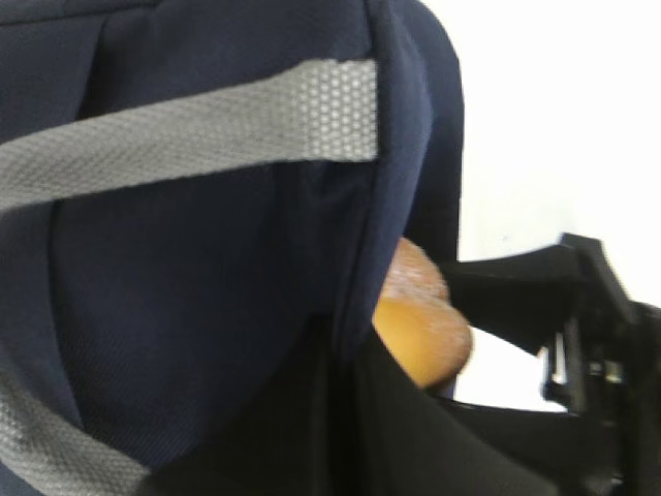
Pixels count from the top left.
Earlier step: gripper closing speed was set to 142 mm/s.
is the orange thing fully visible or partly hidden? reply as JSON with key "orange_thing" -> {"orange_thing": "partly hidden"}
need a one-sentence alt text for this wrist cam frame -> Close-up of dark navy fabric with grey woven straps, with a rounded orange object and black gripper parts at its right edge.
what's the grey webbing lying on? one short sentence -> The grey webbing is on the dark navy fabric.
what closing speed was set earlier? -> 142 mm/s
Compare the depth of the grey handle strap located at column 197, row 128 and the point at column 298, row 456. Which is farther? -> The grey handle strap located at column 197, row 128 is farther.
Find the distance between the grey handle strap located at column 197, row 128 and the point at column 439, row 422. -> Approximately 73 mm.
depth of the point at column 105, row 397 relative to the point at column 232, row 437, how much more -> I'd say 62 mm.
